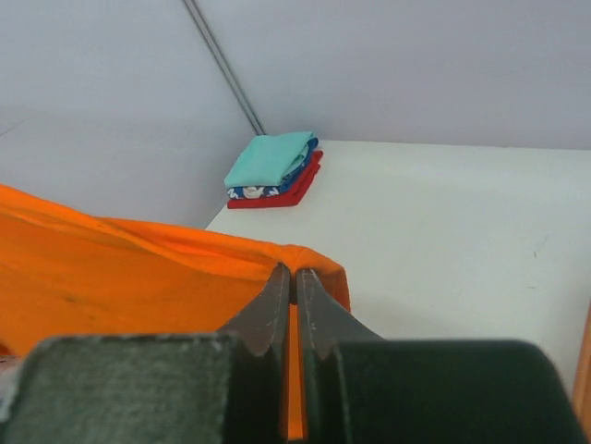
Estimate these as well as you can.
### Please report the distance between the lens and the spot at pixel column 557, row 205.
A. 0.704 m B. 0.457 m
A. 0.704 m

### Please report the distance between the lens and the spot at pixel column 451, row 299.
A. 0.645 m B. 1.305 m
A. 0.645 m

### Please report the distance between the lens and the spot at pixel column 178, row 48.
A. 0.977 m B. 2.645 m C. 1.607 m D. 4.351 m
A. 0.977 m

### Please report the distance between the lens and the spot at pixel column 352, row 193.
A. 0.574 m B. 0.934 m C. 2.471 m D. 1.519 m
B. 0.934 m

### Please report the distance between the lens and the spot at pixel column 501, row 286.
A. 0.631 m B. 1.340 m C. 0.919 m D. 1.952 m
A. 0.631 m

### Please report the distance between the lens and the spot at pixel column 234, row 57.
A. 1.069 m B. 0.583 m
A. 1.069 m

